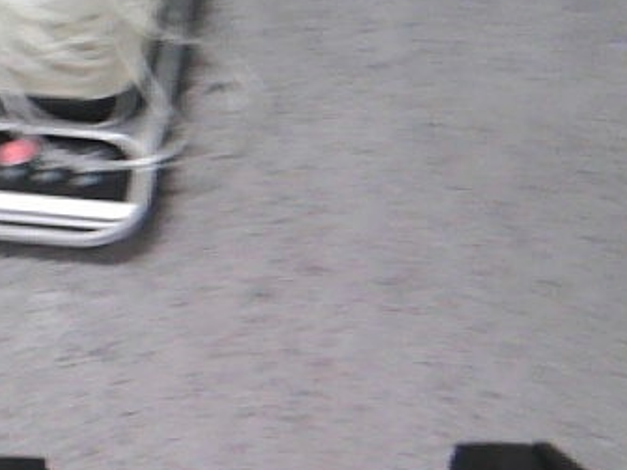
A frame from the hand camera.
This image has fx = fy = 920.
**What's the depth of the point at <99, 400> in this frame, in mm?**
Approximately 307 mm

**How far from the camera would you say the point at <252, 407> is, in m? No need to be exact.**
Approximately 0.31 m

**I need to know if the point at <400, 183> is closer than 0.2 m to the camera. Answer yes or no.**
No

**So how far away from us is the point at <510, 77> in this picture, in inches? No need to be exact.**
Approximately 16 in

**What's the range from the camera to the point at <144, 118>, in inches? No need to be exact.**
Approximately 14 in

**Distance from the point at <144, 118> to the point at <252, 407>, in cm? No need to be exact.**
Approximately 12 cm

